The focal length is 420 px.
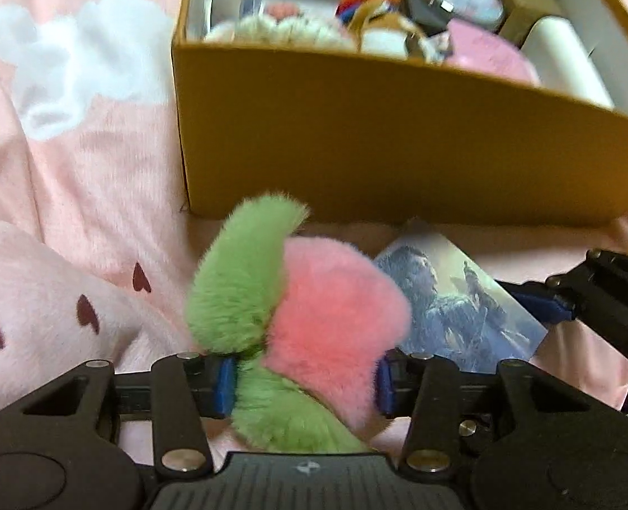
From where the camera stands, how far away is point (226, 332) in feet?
0.360

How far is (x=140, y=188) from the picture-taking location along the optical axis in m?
0.196

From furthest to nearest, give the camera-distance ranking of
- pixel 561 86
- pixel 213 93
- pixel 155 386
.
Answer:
pixel 561 86, pixel 213 93, pixel 155 386

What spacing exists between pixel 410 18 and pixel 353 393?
276mm

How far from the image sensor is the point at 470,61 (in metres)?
0.219

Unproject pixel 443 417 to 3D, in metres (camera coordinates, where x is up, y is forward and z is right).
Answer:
(-0.032, 0.075, 0.025)

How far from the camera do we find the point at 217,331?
110 mm

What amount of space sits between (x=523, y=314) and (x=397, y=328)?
95 mm

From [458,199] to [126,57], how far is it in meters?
0.209

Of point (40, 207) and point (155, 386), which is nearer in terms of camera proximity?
point (155, 386)

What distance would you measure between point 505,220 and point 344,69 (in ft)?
0.529

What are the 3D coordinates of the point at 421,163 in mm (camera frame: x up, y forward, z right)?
(41, 179, 48)

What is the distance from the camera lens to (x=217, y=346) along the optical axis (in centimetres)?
11.0

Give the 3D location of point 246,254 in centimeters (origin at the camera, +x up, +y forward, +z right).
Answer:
(0.0, 11.9, -1.9)

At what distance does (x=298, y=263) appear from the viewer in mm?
125

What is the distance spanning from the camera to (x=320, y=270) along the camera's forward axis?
0.408 ft

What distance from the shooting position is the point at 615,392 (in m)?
0.230

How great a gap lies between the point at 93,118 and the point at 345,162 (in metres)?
0.140

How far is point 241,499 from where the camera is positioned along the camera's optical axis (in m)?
0.054

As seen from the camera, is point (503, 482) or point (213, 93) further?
point (213, 93)

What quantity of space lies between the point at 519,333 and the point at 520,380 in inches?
4.14

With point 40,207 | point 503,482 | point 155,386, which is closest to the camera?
point 503,482
